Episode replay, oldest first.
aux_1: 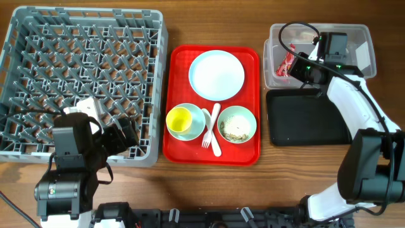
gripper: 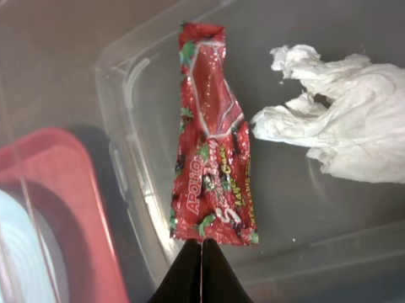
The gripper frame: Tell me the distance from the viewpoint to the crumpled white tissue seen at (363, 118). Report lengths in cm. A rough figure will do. 13 cm
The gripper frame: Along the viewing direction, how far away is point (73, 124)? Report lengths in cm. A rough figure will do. 23 cm
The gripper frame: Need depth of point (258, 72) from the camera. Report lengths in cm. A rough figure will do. 18 cm
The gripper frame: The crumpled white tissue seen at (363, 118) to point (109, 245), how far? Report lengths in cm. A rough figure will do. 19 cm
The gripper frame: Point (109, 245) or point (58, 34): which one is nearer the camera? Point (109, 245)
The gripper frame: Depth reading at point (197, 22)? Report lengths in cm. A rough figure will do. 19 cm
